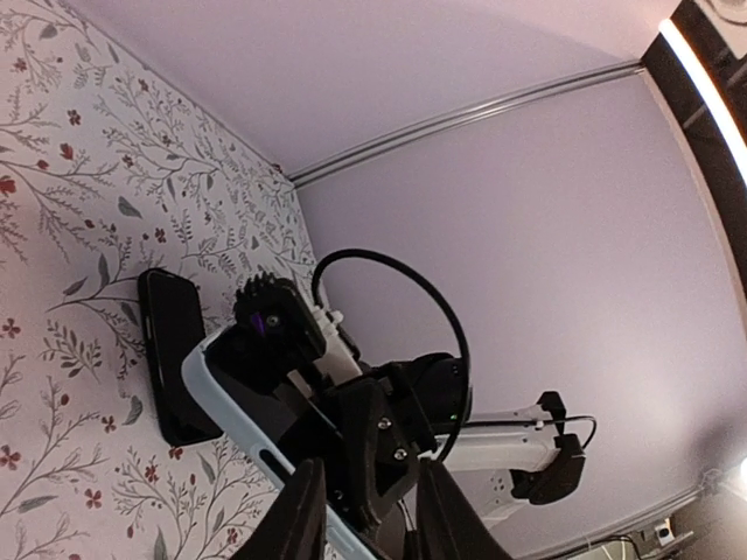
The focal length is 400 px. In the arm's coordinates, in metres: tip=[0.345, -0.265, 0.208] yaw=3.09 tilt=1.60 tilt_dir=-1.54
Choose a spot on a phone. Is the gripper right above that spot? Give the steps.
Phone: at (169, 296)
Where the gripper would land: (10, 511)
Gap right in the picture: about -0.022 m, after correcting for the viewing angle (in raw pixels, the point is right of the landing spot)
Gap up in the picture: about 0.220 m
Picture right, in the arm's axes = (cos(yaw), sin(yaw)) = (cos(3.09), sin(3.09)) = (-0.999, 0.052)
Picture up, in the arm's axes = (-sin(yaw), cos(yaw)) = (-0.052, -0.999)
Move = gap right * picture right + gap up * picture up = -0.022 * (-0.999, 0.052) + 0.220 * (-0.052, -0.999) = (0.011, -0.221) m
Target = tip + move = (0.345, -0.265) + (0.011, -0.221) = (0.356, -0.486) m
Distance to move = sqrt(0.011^2 + (-0.221)^2) = 0.221 m
Lined up (within 0.02 m)? 0.221 >= 0.02, so no
